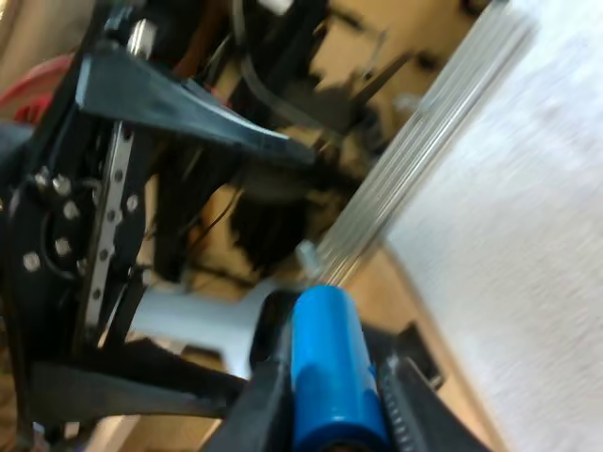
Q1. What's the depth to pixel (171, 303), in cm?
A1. 47.4

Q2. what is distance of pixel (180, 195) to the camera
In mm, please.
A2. 1227

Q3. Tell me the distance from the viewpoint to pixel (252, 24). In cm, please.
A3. 106.1

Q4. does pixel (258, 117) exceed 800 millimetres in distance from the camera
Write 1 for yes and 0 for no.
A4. 1

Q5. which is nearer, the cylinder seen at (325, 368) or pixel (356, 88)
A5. cylinder seen at (325, 368)

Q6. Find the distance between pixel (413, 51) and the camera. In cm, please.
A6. 185.3

